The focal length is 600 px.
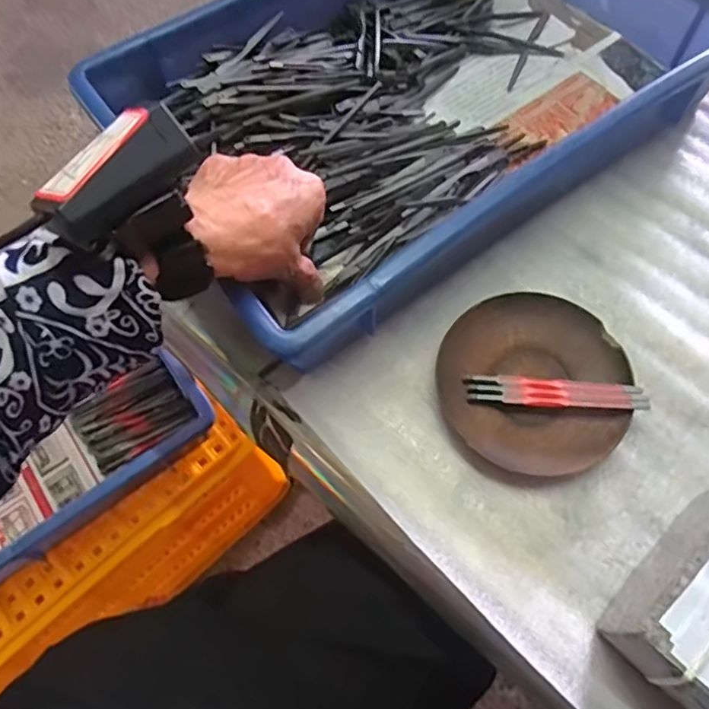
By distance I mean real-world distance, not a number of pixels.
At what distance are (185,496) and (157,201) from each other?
0.471m

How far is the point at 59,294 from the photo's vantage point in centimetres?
26.7

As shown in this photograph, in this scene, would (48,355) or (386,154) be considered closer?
(48,355)

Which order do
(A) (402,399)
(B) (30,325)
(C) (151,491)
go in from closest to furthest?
(B) (30,325) → (A) (402,399) → (C) (151,491)

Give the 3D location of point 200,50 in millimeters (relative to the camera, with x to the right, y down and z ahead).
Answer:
(-120, -236, 454)

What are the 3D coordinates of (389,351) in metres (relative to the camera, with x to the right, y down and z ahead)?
(0.023, -0.003, 0.395)

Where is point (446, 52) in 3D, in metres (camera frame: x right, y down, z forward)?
(0.076, -0.252, 0.490)

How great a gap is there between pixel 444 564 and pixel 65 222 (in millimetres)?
252

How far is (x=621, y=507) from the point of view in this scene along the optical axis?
13.89 inches

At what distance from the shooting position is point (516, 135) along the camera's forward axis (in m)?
0.459

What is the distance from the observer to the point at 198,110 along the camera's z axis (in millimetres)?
439

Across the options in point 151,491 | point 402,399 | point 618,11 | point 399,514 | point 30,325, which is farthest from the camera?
point 151,491

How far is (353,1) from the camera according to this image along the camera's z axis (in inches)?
19.37

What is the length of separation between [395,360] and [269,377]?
0.083 meters

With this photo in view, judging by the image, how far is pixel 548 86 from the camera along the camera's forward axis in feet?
1.606

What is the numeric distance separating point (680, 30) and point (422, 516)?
424 mm

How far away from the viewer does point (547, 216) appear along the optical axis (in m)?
0.434

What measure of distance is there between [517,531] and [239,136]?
12.66 inches

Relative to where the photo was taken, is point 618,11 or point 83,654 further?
point 618,11

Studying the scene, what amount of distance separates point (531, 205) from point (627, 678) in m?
0.287

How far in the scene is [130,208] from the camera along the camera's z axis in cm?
25.6

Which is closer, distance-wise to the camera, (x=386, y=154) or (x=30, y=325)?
(x=30, y=325)

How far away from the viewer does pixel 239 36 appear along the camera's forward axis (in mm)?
461
